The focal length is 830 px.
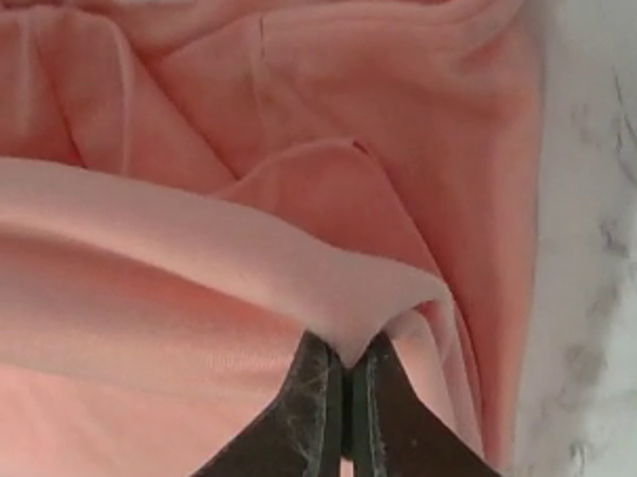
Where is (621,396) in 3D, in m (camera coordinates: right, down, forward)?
(0.087, 0.045, 0.231)

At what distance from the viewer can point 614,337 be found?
224 millimetres

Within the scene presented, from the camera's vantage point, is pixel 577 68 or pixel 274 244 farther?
pixel 577 68

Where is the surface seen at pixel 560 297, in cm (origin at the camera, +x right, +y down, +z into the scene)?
(6.8, 1.7, 22.8)

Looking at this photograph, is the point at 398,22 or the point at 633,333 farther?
the point at 633,333

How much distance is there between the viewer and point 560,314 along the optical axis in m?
0.230

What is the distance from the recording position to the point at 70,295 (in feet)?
0.610

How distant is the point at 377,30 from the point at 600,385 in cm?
11.9

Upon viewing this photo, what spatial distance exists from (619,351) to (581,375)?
0.048 ft

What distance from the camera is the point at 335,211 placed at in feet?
0.736

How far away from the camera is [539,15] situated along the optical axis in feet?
0.653

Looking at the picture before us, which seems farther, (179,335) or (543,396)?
(543,396)

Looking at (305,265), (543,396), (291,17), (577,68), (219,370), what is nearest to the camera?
(305,265)

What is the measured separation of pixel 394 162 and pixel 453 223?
0.022 meters

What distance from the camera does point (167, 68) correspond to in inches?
9.74

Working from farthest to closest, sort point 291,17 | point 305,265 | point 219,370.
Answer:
point 291,17
point 219,370
point 305,265

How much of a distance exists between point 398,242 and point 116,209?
0.076 metres

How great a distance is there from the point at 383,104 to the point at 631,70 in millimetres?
62

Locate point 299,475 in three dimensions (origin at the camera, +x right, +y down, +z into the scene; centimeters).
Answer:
(-0.2, 2.4, 8.4)

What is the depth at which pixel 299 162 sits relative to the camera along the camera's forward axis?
8.92 inches

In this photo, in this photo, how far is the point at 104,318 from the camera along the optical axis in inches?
7.10

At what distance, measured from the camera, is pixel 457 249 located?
21.8 centimetres

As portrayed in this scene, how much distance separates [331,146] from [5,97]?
116mm
